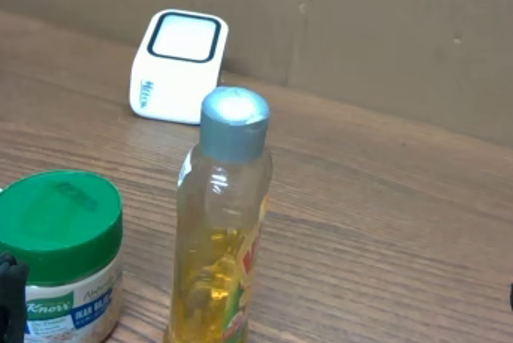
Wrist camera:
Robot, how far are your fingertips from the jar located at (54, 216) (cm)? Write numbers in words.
nineteen centimetres
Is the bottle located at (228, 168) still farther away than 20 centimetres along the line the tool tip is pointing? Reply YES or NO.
NO
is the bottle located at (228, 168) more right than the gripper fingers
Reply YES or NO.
NO
